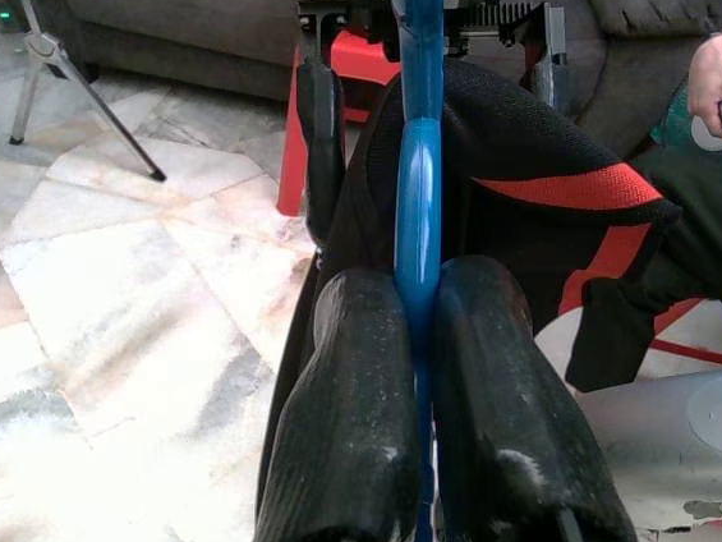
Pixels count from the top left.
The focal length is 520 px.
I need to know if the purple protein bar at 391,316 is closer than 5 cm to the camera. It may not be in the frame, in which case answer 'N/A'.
N/A
Looking at this photo, what's the depth of point 552,162 (cm)?
About 12.7 cm
For this image, determine the depth of point 707,5. Answer in cm.
About 110.6 cm
What's farther from the viewpoint: point 652,464 or the blue bar at 418,206? It may not be in the frame, in which case answer 'N/A'.
Point 652,464
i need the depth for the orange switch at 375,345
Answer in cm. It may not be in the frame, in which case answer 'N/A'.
N/A
